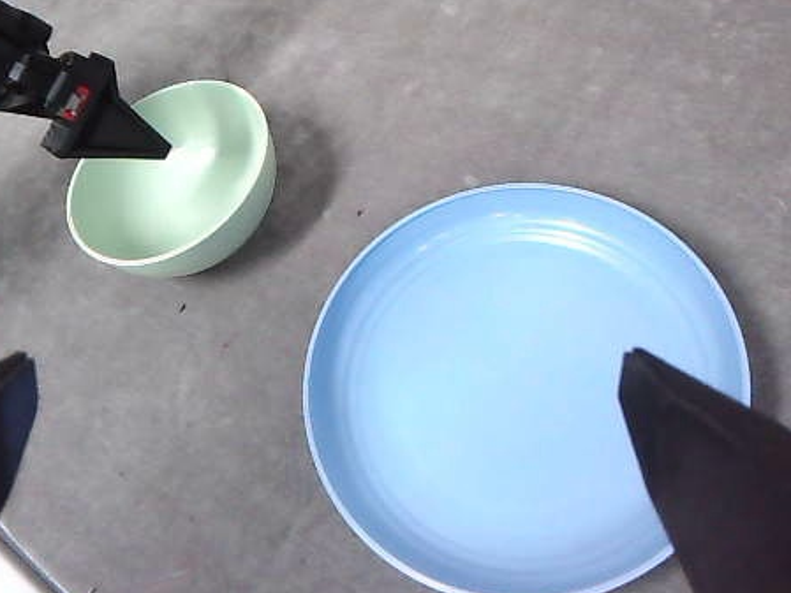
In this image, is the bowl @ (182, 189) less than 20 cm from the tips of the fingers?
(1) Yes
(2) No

2

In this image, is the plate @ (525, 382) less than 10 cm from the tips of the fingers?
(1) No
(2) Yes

1

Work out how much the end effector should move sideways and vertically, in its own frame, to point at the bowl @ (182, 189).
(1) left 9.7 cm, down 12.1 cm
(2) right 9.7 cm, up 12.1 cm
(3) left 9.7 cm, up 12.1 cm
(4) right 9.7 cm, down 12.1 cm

1

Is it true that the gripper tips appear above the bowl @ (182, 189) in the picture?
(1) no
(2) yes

1

